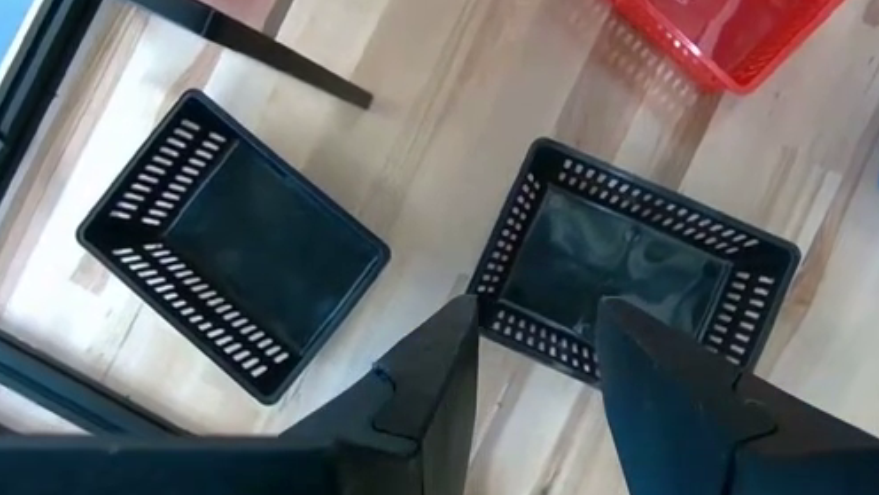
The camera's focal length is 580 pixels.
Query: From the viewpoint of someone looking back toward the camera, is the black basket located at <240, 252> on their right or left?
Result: right
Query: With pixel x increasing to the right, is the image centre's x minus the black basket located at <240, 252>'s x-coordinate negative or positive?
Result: positive
